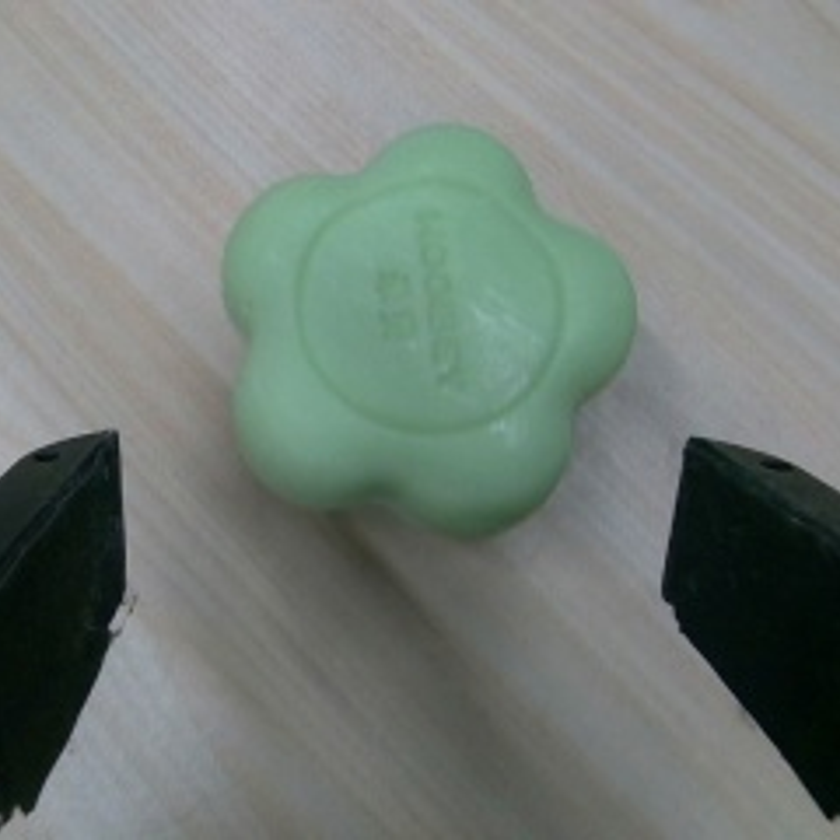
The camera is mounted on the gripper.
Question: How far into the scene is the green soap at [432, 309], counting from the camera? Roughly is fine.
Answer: around 109mm

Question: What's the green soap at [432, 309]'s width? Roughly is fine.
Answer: around 58mm

